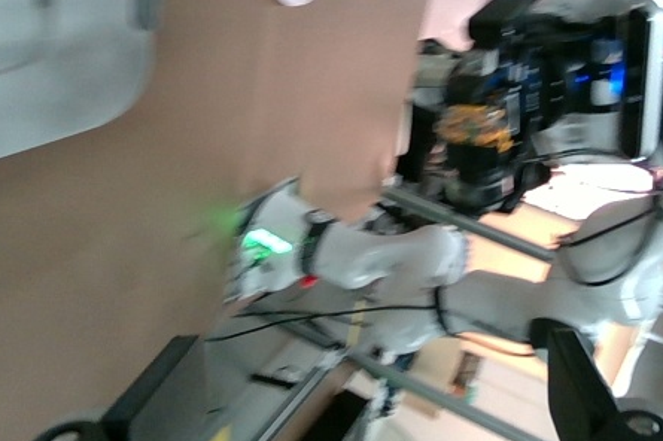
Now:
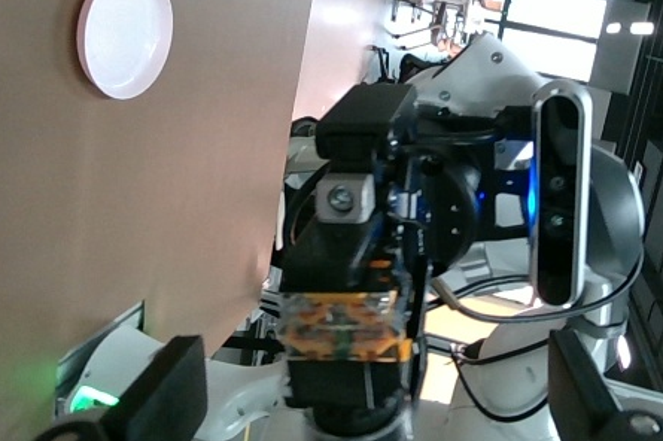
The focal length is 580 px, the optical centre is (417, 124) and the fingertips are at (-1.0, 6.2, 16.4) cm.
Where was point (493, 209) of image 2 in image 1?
[589, 91]
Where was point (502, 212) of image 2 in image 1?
[595, 94]
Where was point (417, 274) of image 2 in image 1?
[524, 121]
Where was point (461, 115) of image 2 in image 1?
[571, 21]
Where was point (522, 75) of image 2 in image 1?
out of view
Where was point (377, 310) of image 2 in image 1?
[488, 118]
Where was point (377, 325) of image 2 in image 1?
[486, 127]
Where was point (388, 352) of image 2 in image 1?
[491, 142]
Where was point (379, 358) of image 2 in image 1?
[486, 145]
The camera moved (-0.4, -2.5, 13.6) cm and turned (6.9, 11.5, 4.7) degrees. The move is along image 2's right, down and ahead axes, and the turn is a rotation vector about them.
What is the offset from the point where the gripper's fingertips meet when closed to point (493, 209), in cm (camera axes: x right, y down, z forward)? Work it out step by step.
Match in image 1: (589, 91)
Lens distortion: small
With the camera's turn undone = (589, 91) rotated by (-6.9, -11.5, -4.7) degrees = (468, 152)
Shift in y = 152 - 209 = -57 px
Pixels from centre = 152 - 124 = 28 px
Depth = (focal length * move down - pixels from centre * move ahead) / shift = (580 * (-2.5) - 28 * 13.6) / (-57) = (-1450 - 380.8) / (-57) = -1830.8 / (-57) = 32.1 cm
Right of the camera = (x - centre x) * depth / focal length = (493 - 417) * 32.1 / 580 = 4.2 cm
Down from the camera = (y - centre y) * depth / focal length = (209 - 124) * 32.1 / 580 = 4.7 cm
Offset = (right, down, depth) - fingertips = (4.2, 4.7, 32.1) - (-1.0, 6.2, 16.4) = (5.2, -1.5, 15.7) cm
Would the fingertips close on that exact spot? no
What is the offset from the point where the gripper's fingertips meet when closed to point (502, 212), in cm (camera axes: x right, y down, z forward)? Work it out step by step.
Match in image 1: (595, 94)
Lens distortion: small
With the camera's turn undone = (595, 94) rotated by (-6.9, -11.5, -4.7) degrees = (473, 155)
Shift in y = 155 - 212 = -57 px
Pixels from centre = 155 - 124 = 31 px
Depth = (focal length * move down - pixels from centre * move ahead) / shift = (580 * (-2.5) - 31 * 13.6) / (-57) = (-1450 - 421.6) / (-57) = -1871.6 / (-57) = 32.8 cm
Right of the camera = (x - centre x) * depth / focal length = (502 - 417) * 32.8 / 580 = 4.8 cm
Down from the camera = (y - centre y) * depth / focal length = (212 - 124) * 32.8 / 580 = 5.0 cm
Offset = (right, down, depth) - fingertips = (4.8, 5.0, 32.8) - (-1.0, 6.2, 16.4) = (5.8, -1.2, 16.4) cm
Would the fingertips close on that exact spot? no
